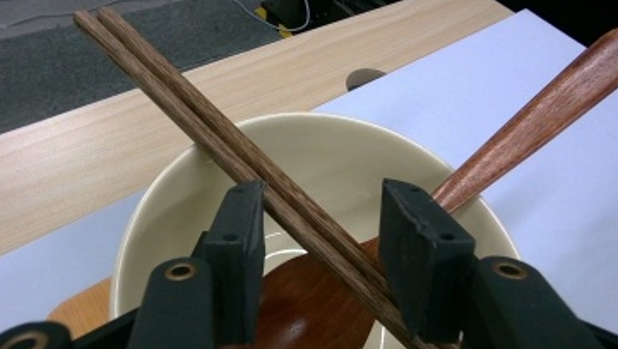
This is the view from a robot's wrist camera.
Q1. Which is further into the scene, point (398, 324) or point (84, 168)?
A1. point (84, 168)

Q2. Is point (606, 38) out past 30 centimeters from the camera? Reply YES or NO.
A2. NO

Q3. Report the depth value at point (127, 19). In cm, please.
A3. 127.8

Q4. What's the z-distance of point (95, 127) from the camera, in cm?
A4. 22.2

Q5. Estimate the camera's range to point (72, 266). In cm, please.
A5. 15.3

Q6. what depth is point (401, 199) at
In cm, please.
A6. 8.2

